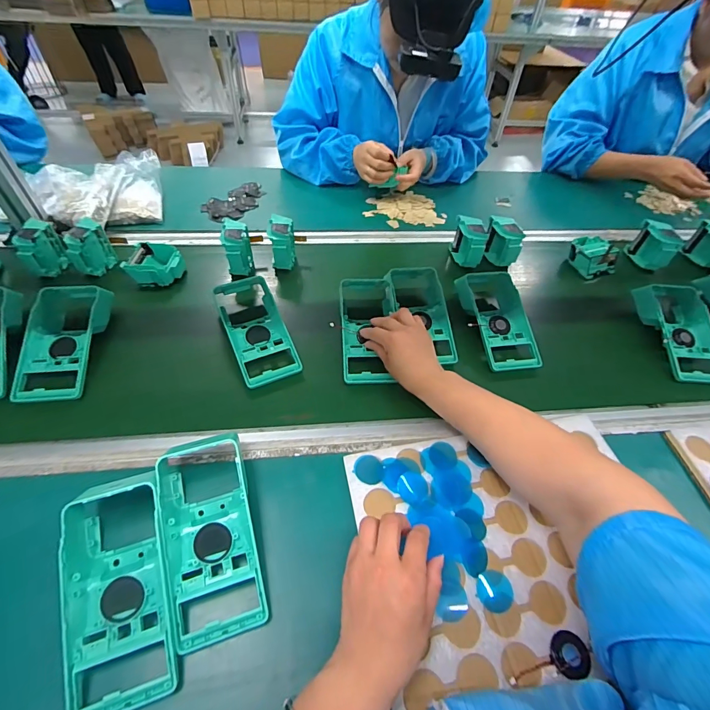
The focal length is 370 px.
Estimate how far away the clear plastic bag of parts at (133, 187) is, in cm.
77.0
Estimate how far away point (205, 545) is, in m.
0.342
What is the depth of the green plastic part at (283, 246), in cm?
66.9
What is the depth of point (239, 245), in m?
0.629
